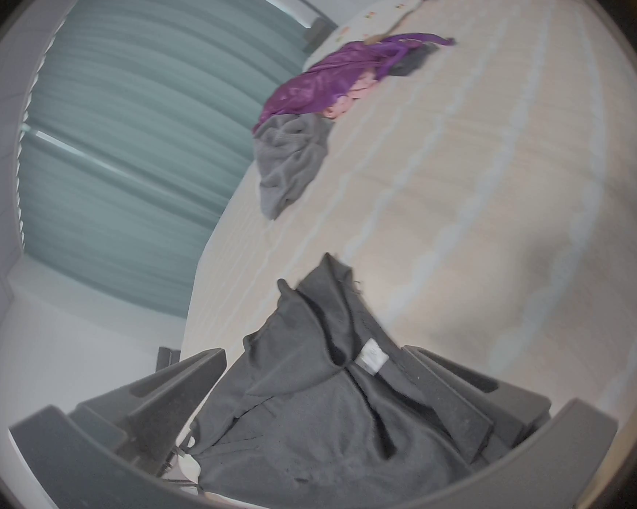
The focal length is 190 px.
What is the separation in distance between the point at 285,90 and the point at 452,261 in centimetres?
45.6

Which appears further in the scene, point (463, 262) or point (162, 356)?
point (162, 356)

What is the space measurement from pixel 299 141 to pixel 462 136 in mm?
243

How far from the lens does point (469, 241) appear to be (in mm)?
110

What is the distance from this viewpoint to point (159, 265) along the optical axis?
1.585 m

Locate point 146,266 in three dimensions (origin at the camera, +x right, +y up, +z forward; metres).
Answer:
(-1.796, -0.119, 1.529)

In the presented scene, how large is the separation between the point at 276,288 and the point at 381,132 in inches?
10.39

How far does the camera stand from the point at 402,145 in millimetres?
187

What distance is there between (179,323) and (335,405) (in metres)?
2.781

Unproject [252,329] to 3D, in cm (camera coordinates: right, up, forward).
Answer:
(-10.7, -12.1, 28.5)

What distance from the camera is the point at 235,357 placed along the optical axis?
29.6 centimetres

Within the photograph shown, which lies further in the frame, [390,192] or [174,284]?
[174,284]

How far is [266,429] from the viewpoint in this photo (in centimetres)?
15.3

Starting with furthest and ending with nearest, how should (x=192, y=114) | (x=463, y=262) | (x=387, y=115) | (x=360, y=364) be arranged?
(x=192, y=114), (x=387, y=115), (x=360, y=364), (x=463, y=262)

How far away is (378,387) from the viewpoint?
112 millimetres

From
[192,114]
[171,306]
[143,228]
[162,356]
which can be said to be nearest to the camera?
[192,114]

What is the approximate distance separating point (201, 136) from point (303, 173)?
1.384 meters

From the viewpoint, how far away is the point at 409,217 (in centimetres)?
15.4

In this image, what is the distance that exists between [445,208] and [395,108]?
19.2 centimetres

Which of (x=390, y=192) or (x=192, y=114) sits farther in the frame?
(x=192, y=114)

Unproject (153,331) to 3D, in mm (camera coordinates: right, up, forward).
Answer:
(-2011, -944, 1715)

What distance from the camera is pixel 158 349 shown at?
166.6cm

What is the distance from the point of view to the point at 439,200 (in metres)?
0.137
